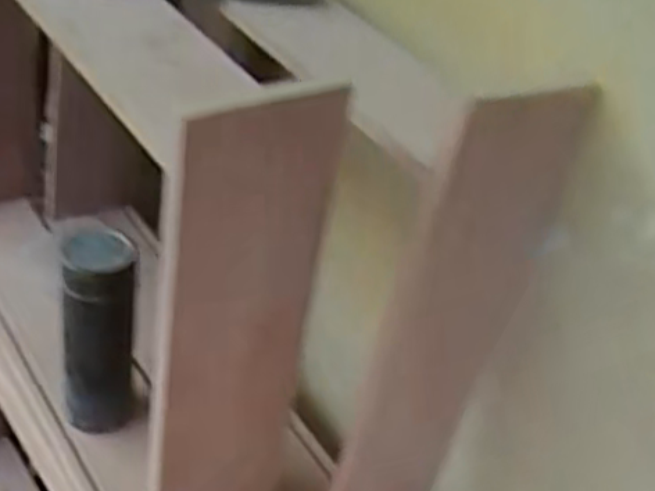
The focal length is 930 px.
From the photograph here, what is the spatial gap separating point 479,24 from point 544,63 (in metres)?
0.141

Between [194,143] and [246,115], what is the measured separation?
0.118ft

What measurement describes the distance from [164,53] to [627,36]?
2.370 ft

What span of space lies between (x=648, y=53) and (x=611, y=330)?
1.826ft

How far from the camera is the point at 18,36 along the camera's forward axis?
0.869 metres

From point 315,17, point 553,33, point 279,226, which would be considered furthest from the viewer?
point 553,33

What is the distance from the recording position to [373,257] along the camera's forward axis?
2.380 feet

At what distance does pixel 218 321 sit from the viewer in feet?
2.053

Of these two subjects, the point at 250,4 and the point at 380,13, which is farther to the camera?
the point at 380,13

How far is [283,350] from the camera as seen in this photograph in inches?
25.98

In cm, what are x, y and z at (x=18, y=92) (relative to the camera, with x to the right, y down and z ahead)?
(-34.4, -17.1, 101.6)

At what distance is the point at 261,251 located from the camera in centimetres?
57.3

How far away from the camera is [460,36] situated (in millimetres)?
967

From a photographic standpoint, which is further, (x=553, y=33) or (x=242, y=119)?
(x=553, y=33)

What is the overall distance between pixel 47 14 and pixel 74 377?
0.357 m

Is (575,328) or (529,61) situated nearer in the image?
(575,328)

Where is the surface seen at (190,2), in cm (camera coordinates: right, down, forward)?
(-10.9, -19.3, 72.9)

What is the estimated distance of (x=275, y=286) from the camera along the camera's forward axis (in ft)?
1.973

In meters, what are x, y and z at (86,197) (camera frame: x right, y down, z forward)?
(-0.304, -0.060, 1.156)

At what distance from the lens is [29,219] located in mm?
1134

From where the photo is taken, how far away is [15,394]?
97.3cm

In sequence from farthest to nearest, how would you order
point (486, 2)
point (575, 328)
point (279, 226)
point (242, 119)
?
point (486, 2), point (575, 328), point (279, 226), point (242, 119)

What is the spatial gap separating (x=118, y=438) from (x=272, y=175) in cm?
49.6
